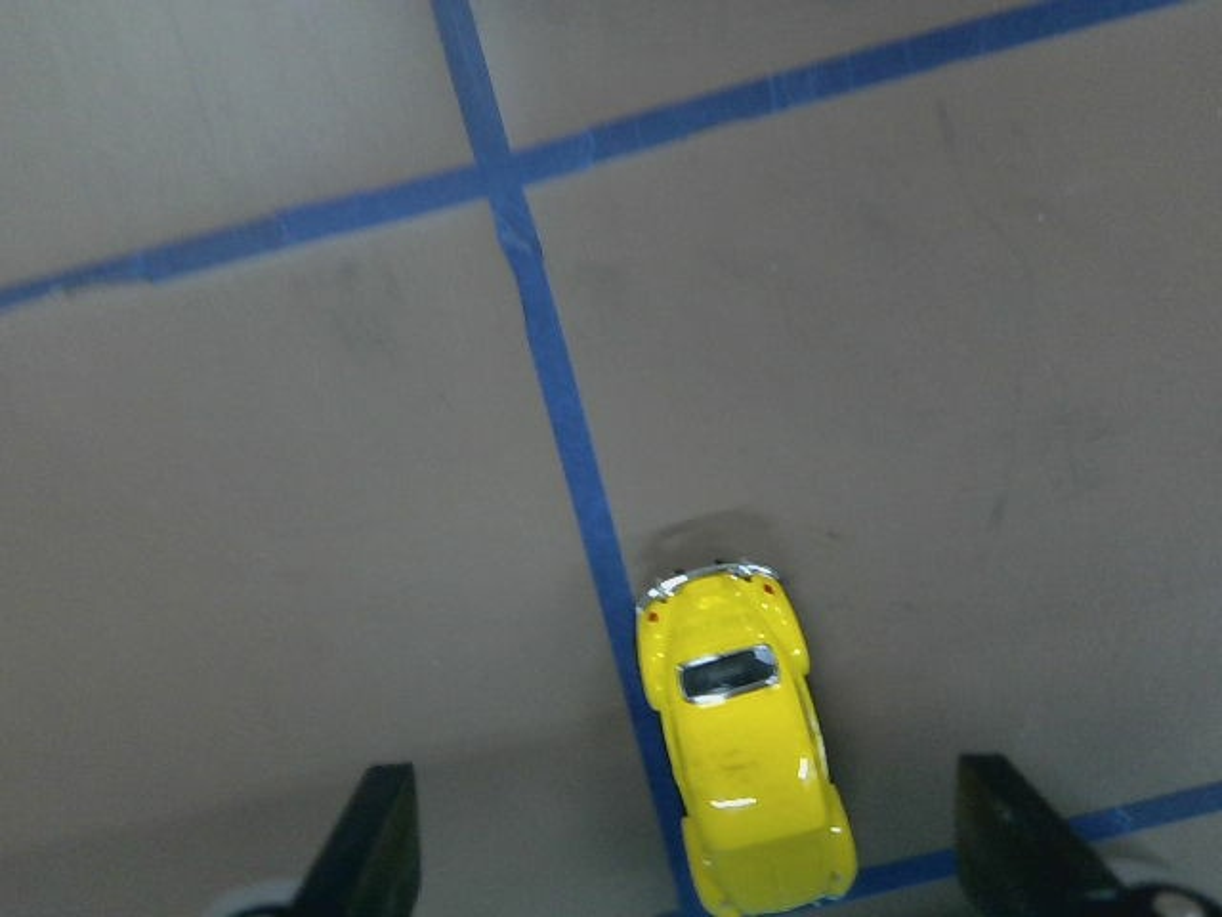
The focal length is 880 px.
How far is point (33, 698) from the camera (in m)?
0.243
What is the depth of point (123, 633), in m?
0.240
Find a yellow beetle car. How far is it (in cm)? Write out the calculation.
Location: (722, 660)
Opposite edges: (671, 756), (815, 720)
Size in pixels = √((815 - 671)² + (756 - 720)²) = 148 px
True size ≈ 3.7 cm
Distance from the camera = focal length · true size / size in pixels = 880 · 3.7 / 148 = 22.0 cm
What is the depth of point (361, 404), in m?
0.228
